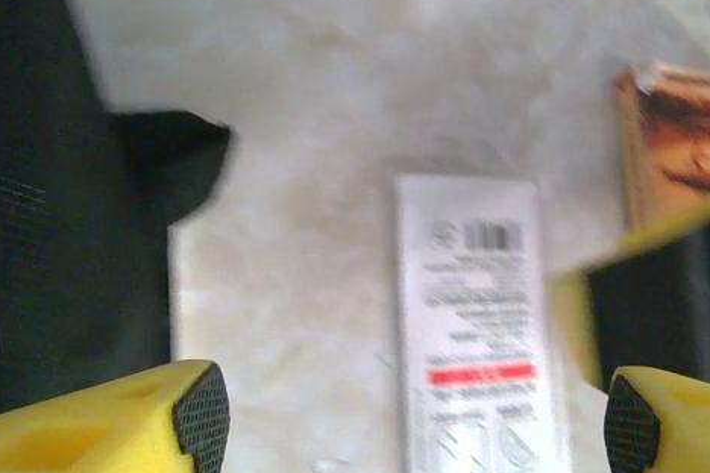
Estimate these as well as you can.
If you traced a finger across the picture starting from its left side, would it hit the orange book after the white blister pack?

Yes.

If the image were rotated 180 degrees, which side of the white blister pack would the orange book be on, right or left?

Left.

